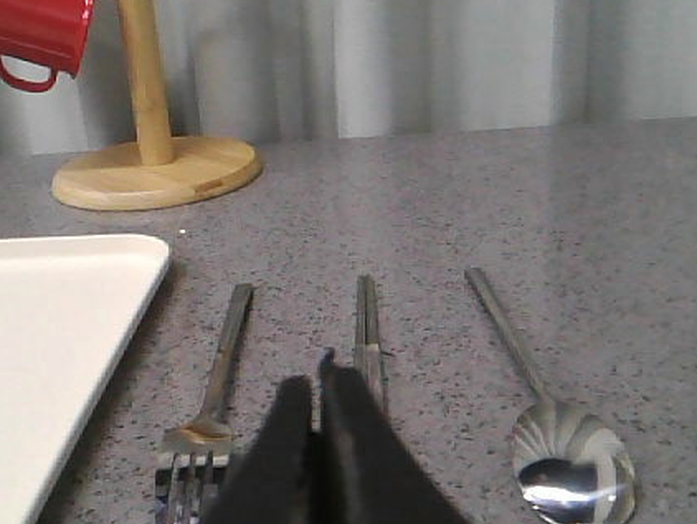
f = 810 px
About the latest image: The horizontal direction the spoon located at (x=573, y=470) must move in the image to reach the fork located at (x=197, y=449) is left.
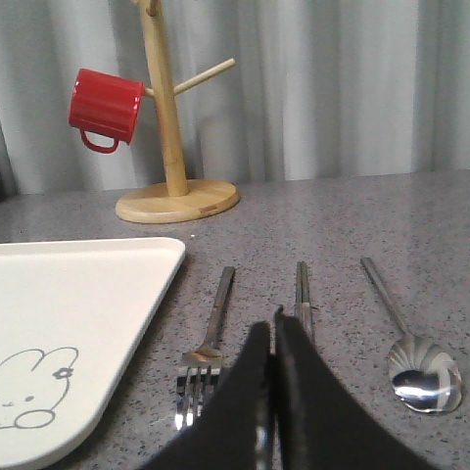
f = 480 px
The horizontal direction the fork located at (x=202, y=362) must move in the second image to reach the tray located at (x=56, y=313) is left.
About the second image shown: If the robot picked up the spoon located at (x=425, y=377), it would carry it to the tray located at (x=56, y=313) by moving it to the left in the frame.
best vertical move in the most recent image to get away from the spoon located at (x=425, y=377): up
